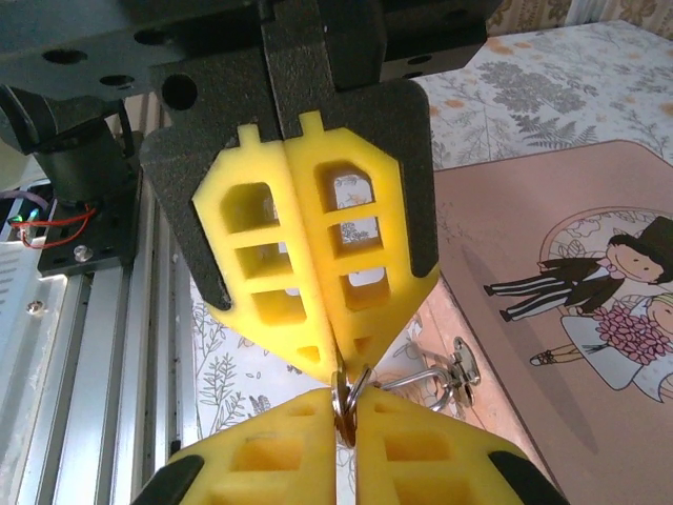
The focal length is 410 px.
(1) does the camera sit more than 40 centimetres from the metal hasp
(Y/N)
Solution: N
